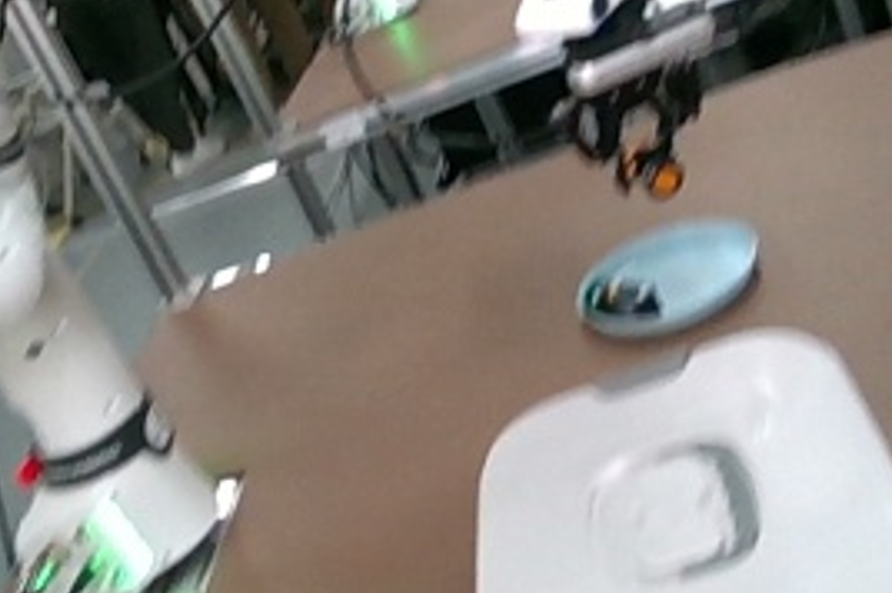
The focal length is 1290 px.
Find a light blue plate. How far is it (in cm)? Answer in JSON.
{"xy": [693, 264], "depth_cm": 129.8}
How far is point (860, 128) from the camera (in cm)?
144.3
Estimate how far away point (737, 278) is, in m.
1.235
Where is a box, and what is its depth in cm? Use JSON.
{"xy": [703, 514], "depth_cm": 70.0}
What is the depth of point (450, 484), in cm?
114.4
